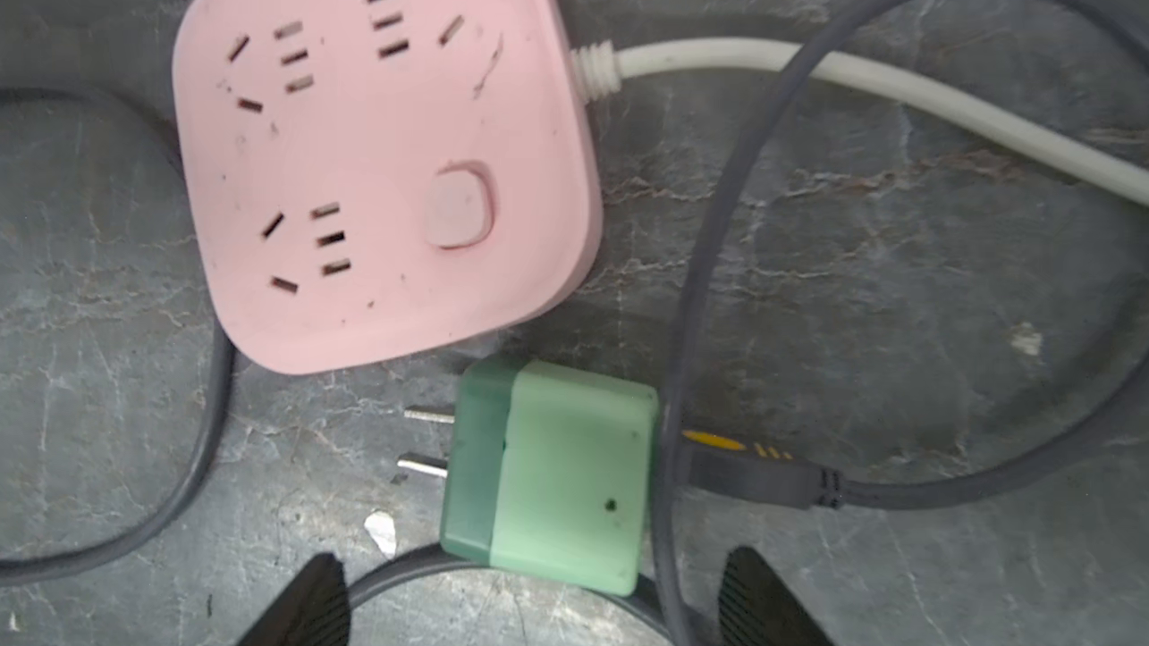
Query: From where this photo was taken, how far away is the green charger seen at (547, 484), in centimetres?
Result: About 12.9 cm from the camera.
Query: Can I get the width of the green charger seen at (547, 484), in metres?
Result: Approximately 0.044 m.
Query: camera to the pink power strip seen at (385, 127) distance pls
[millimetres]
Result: Roughly 135 mm from the viewpoint.
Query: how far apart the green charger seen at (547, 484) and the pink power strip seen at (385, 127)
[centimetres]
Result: That's roughly 8.1 cm.
